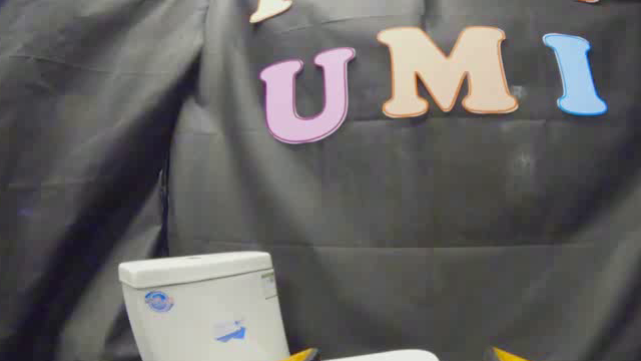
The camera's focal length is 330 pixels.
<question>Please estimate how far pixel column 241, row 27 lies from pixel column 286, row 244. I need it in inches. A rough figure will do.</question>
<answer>34 inches</answer>
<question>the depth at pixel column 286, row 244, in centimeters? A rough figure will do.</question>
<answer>89 centimeters</answer>
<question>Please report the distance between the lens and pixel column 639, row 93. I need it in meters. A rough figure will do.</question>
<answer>0.56 meters</answer>
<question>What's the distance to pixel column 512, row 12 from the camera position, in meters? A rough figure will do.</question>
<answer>0.72 meters</answer>
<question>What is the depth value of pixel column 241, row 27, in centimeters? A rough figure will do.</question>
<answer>105 centimeters</answer>
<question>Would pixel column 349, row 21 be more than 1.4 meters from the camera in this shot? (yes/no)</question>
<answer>no</answer>
